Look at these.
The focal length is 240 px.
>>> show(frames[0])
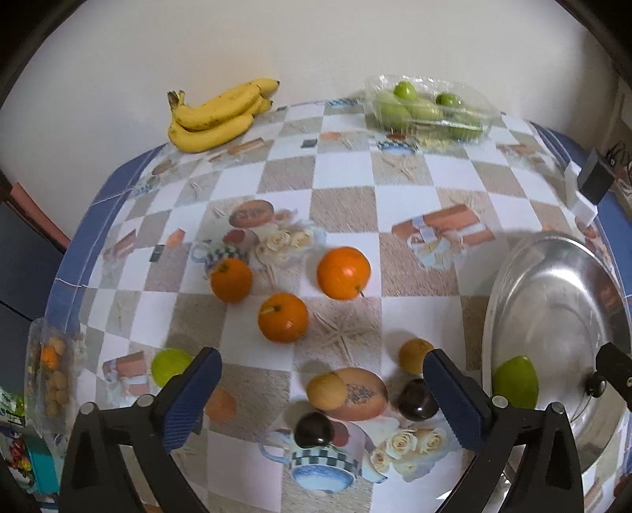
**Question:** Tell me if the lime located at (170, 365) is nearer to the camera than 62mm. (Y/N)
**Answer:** N

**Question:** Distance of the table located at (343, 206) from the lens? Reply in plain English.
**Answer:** Close to 232mm.

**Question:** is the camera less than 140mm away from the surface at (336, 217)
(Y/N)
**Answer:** N

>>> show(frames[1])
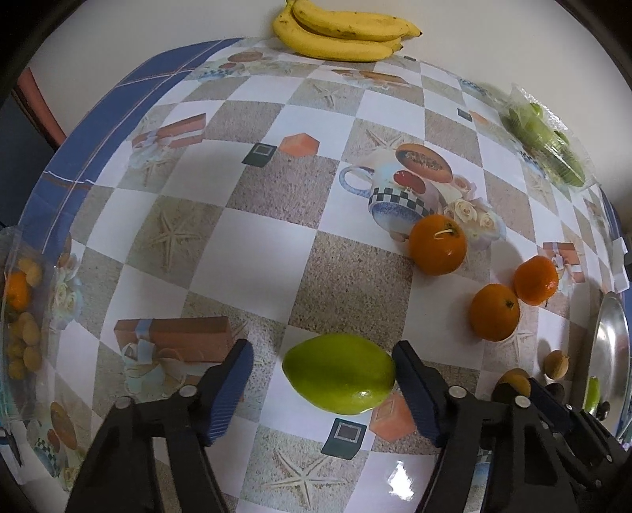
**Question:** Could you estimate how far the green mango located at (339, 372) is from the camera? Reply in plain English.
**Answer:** 98mm from the camera.

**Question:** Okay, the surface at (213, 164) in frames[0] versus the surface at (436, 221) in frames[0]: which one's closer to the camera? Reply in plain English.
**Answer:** The surface at (436, 221) in frames[0] is in front.

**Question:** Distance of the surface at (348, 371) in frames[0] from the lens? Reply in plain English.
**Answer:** It's about 165mm away.

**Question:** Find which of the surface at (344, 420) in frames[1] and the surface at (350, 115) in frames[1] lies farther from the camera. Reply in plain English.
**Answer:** The surface at (350, 115) in frames[1].

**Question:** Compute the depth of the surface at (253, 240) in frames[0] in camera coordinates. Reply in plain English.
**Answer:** I'd say 231mm.

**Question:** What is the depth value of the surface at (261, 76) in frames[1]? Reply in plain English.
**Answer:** I'd say 203mm.

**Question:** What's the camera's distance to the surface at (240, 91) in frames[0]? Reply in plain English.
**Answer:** Approximately 302mm.

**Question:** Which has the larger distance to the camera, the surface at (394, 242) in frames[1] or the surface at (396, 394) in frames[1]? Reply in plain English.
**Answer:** Probably the surface at (394, 242) in frames[1].

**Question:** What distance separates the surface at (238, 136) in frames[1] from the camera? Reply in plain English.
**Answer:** About 171mm from the camera.

